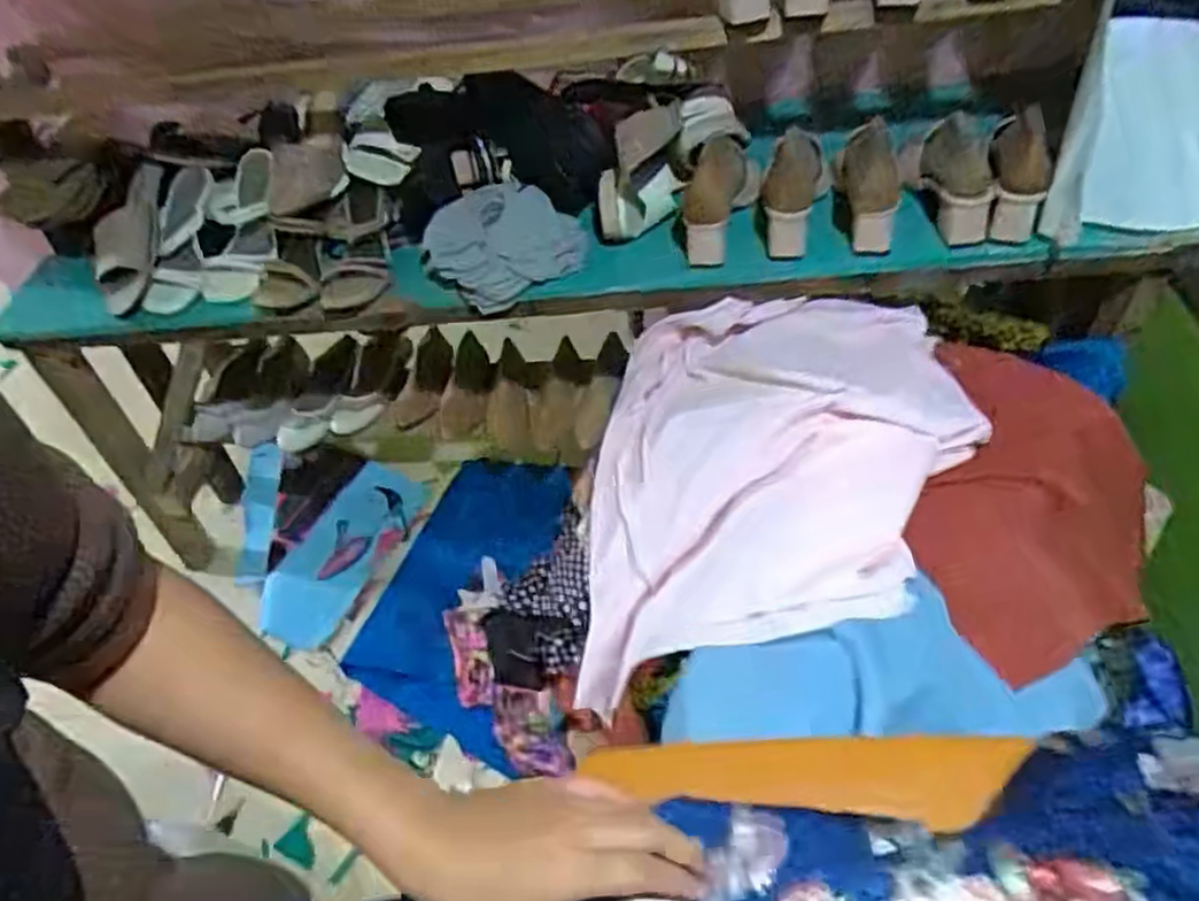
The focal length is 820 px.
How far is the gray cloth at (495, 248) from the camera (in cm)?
107.6
